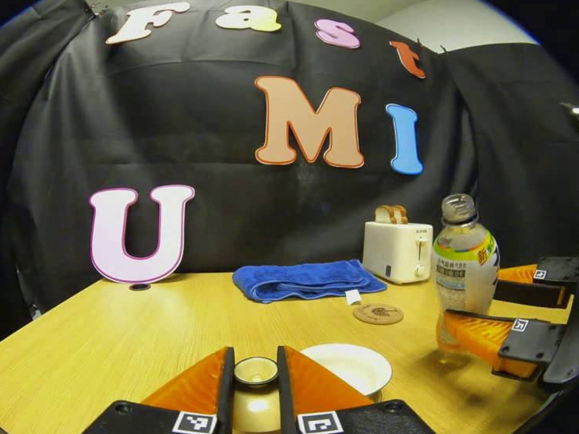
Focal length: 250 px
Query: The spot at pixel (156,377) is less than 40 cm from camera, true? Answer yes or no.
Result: yes
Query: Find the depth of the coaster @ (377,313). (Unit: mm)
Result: 382 mm
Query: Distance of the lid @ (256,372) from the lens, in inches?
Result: 4 in
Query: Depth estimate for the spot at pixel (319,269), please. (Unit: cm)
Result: 60 cm
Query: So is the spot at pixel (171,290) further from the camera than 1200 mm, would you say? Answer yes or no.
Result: no
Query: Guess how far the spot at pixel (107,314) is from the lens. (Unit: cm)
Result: 31 cm
